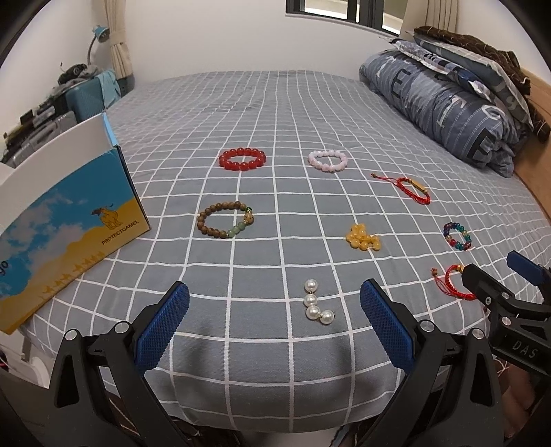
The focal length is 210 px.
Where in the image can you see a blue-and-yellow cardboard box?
[74,220]

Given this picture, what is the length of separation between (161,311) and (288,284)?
4.99 inches

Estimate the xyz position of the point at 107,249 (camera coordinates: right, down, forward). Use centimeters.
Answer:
(-20.2, 2.9, 19.7)

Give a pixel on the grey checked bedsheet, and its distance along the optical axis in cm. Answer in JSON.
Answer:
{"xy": [276, 113], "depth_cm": 57.2}

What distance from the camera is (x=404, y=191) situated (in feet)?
0.997

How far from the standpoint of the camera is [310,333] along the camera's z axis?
15.3 centimetres

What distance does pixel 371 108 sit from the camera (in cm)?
73.9

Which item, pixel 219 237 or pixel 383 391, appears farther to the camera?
pixel 219 237

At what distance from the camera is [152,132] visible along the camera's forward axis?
1.556 ft

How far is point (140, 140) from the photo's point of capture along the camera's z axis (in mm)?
436

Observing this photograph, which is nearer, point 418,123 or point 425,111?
point 425,111

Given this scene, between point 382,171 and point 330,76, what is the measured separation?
3.171ft

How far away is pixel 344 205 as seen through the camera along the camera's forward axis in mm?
271

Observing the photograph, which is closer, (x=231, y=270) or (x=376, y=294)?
(x=376, y=294)

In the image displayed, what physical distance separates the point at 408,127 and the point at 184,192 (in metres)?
0.817

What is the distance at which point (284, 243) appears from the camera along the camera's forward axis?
0.225 metres

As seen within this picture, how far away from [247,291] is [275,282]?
2.6 cm

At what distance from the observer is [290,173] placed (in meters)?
0.315

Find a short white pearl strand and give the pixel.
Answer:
[312,313]

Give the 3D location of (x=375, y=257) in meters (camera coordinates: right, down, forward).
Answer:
(0.112, 0.035, 0.213)
